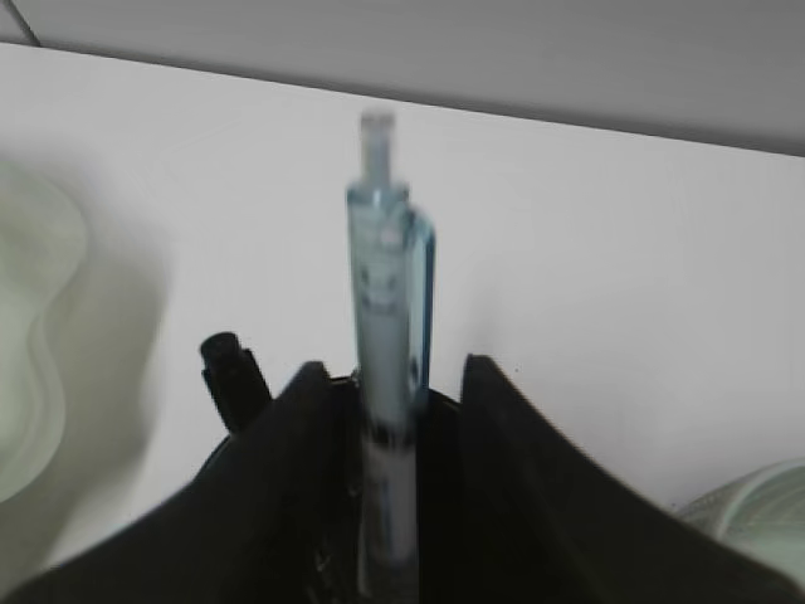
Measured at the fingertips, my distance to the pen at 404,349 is 2.1 cm.
